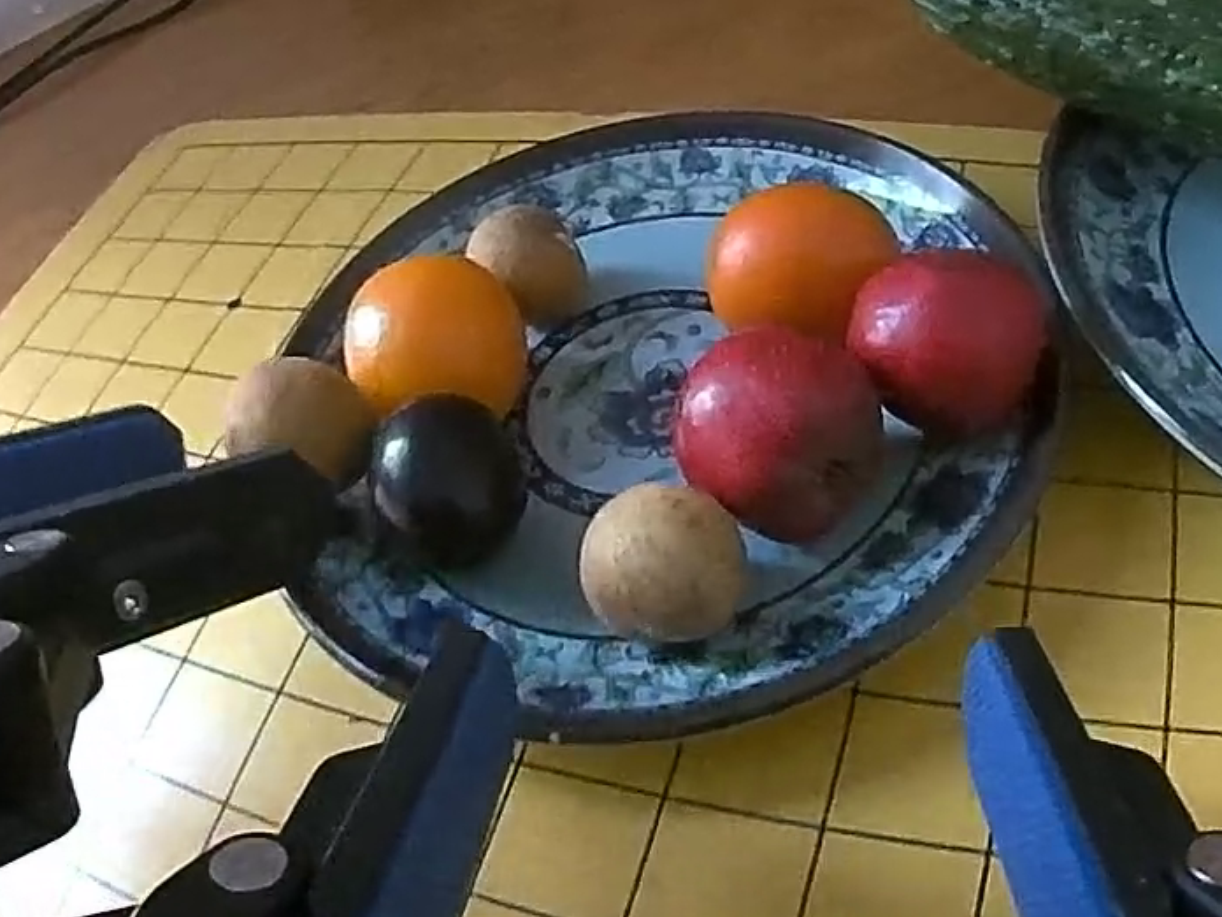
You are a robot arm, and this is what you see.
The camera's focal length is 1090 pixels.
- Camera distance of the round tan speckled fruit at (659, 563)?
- 5.8 inches
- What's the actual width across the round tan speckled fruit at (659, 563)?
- 0.9 inches
